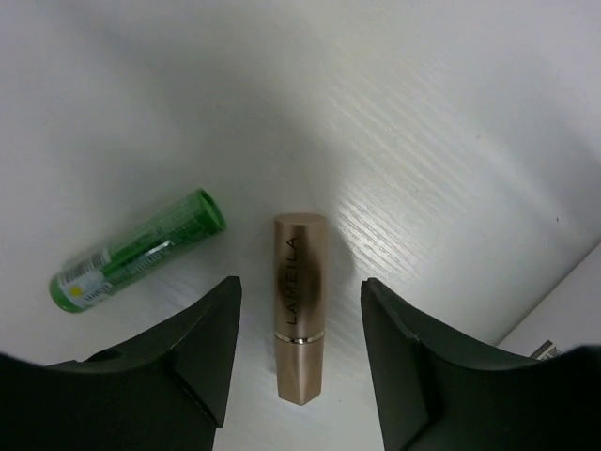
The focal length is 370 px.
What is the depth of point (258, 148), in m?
0.143
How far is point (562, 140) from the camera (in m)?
0.158
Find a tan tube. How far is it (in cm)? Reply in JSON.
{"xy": [301, 232], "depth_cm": 13.7}
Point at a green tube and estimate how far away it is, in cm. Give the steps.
Pixel: (95, 277)
Edges: (54, 300), (216, 206)
Size in pixels = √((216 - 54)² + (300 - 206)²) = 187 px
Actual size ≈ 6.8 cm
Depth = focal length × actual size / size in pixels = 370 × 6.8 / 187 = 13.5 cm
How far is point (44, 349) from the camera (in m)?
0.153
